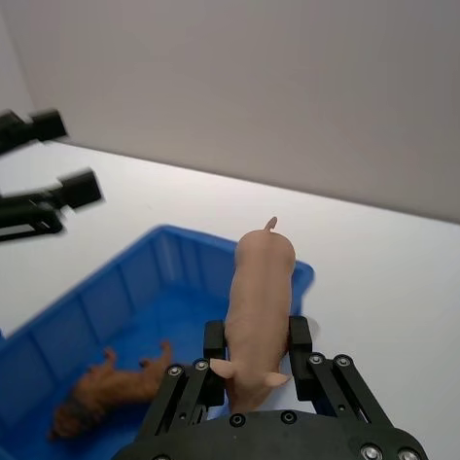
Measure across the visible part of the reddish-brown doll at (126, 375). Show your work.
Real span ≈ 9.3 cm
Edge pixels: (58, 407), (171, 355)
Span in pixels = sqrt((171 - 58)^2 + (407 - 355)^2) = 124 px
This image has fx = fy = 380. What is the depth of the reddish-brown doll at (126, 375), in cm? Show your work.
Distance from the camera = focal length * real span / span in pixels = 380 * 9.3 / 124 = 28.5 cm
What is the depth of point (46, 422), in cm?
29.6
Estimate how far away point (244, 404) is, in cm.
14.5
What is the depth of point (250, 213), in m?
0.549
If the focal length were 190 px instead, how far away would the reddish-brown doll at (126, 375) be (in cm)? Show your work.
Distance from the camera = focal length * real span / span in pixels = 190 * 9.3 / 124 = 14.3 cm
